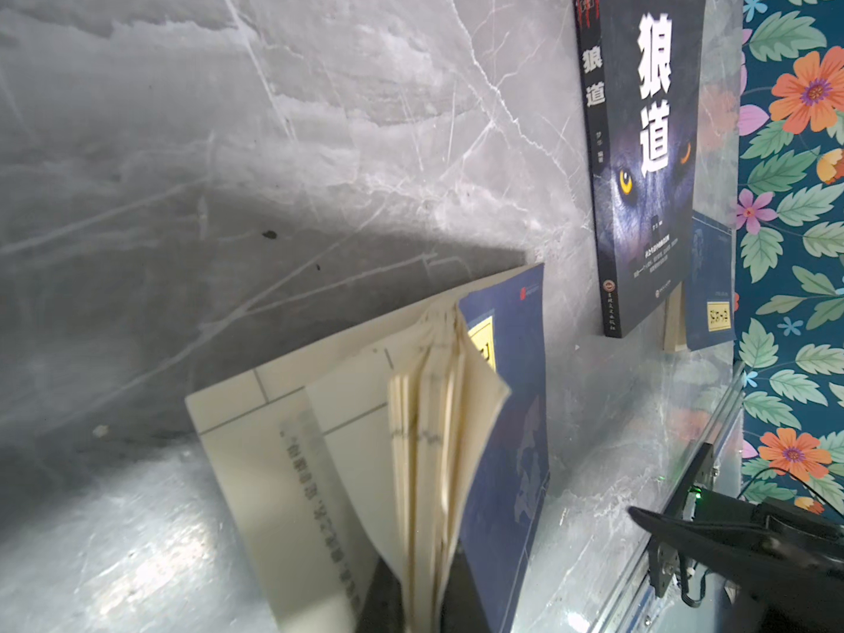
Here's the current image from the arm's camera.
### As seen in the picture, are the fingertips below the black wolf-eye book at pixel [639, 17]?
yes

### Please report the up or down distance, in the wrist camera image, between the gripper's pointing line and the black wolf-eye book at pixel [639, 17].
up by 0.145 meters

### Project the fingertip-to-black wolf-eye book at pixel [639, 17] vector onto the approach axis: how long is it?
approximately 0.247 meters

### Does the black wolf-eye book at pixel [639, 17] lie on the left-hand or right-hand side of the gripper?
right

